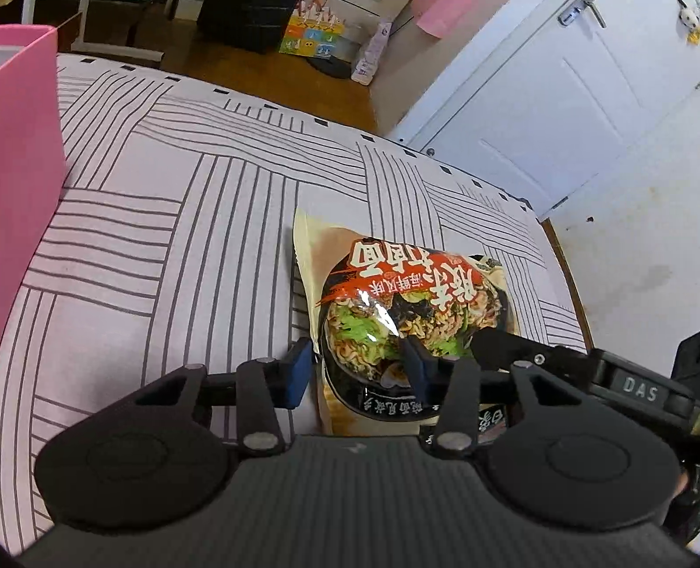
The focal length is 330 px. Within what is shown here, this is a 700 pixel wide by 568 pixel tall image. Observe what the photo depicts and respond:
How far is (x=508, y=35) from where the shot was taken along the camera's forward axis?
0.740 meters

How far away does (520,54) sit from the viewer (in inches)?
31.16

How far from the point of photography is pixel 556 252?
1.461 meters

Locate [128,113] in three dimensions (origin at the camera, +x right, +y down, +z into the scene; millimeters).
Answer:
(-176, -132, 191)

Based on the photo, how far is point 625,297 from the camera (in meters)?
1.080

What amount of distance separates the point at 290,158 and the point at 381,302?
154mm

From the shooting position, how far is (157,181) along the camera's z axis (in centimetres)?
18.0

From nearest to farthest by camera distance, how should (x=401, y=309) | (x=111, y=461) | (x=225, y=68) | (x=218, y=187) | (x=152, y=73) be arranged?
1. (x=111, y=461)
2. (x=401, y=309)
3. (x=218, y=187)
4. (x=152, y=73)
5. (x=225, y=68)

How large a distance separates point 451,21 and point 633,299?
1343mm

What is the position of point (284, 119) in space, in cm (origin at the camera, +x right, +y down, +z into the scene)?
(-6.3, -15.6, 28.3)

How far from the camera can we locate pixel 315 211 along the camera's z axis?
23.4cm

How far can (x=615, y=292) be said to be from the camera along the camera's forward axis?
1129mm

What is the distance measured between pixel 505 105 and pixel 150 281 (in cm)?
125.1

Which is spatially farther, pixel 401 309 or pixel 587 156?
pixel 587 156

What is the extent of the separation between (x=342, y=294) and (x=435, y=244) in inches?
5.78

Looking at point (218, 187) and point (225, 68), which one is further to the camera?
point (225, 68)

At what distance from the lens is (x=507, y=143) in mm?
1139

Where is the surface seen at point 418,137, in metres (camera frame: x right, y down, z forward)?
(0.260, -0.552, 1.147)

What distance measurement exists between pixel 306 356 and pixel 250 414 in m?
0.061

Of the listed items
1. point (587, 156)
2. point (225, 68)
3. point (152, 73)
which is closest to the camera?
point (152, 73)

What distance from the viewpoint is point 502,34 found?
0.740 meters

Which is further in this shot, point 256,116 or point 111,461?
point 256,116

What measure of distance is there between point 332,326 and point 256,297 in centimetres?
5.0
